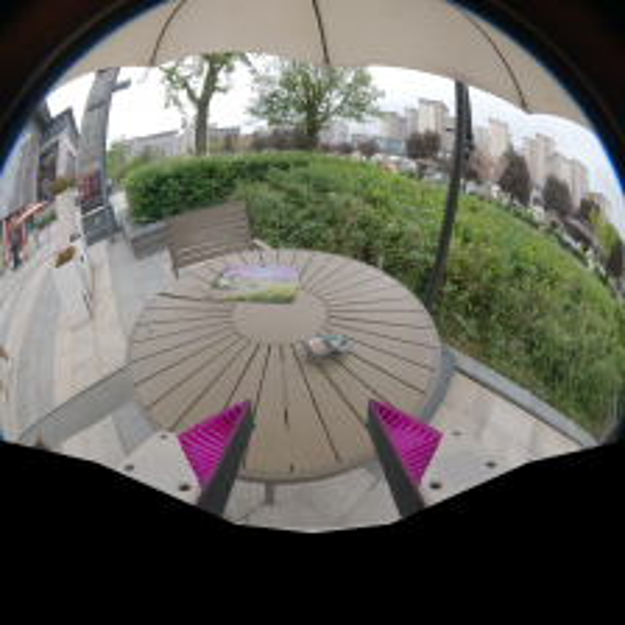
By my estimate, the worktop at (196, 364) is 47 centimetres from the camera.
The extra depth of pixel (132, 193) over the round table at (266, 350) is 204 centimetres.
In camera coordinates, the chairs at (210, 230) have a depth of 125 centimetres.
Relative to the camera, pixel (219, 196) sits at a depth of 343 centimetres.
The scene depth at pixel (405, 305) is 69 centimetres.
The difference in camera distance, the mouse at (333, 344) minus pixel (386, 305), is -17 centimetres.
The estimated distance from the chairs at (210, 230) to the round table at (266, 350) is 103 centimetres.
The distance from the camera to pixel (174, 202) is 299 centimetres.
